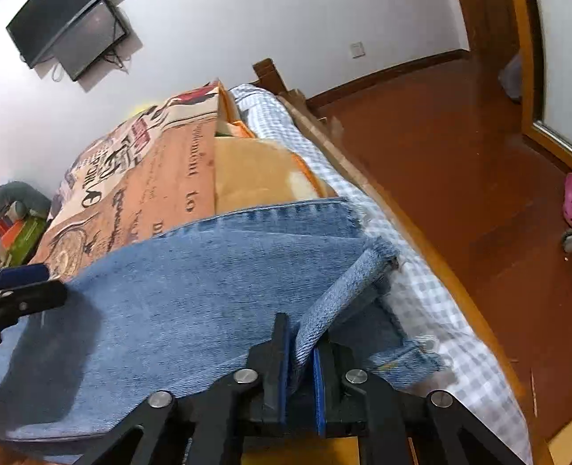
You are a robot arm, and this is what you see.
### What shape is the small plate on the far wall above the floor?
It is roughly rectangular.

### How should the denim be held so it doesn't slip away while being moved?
Pinch a thick fold of the fabric firmly and move it slowly.

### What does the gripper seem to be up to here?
It seems to be folding or rearranging a blue denim garment on a bed.

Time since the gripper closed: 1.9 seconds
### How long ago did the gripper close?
1.9 seconds ago

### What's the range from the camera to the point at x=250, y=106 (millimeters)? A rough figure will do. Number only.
599

